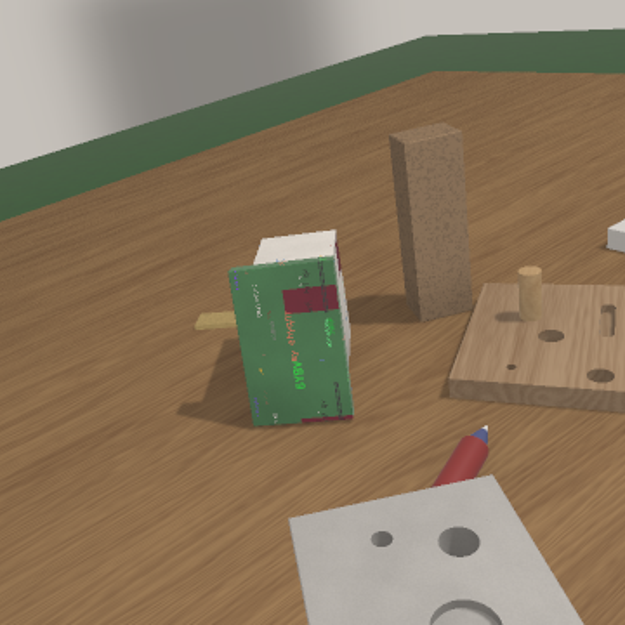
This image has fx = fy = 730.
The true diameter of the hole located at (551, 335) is 17mm.
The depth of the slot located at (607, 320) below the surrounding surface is 6mm.
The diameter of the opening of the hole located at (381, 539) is 8mm.
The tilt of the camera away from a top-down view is 63 deg.
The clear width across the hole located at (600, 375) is 16mm.
